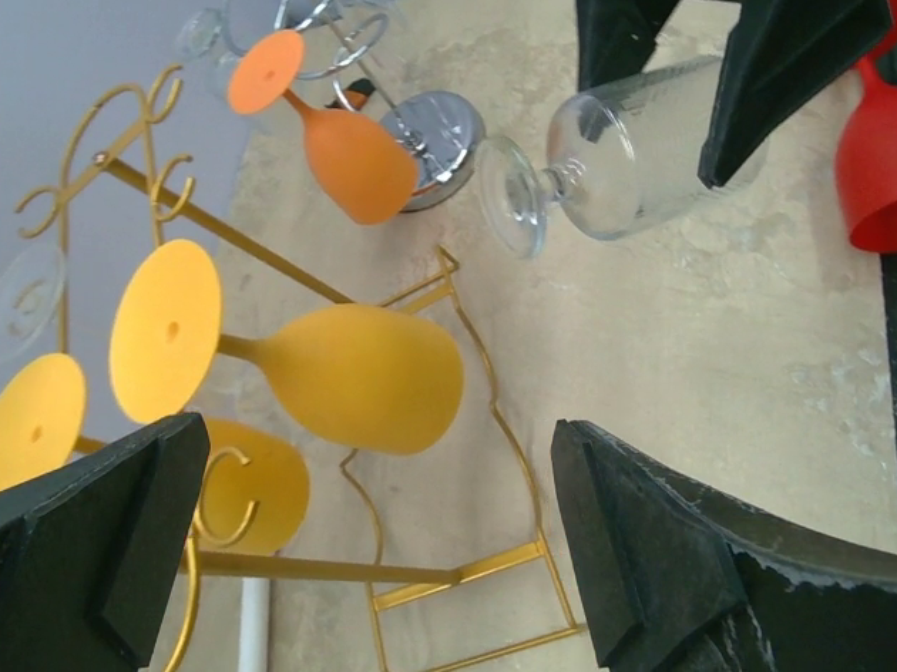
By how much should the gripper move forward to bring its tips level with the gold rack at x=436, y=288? About 32.2 centimetres.
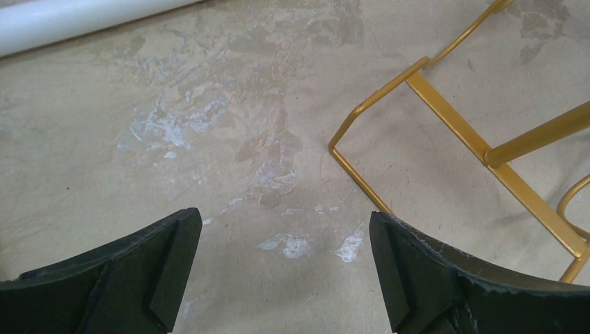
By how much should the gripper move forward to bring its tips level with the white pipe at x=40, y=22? About 12.2 centimetres.
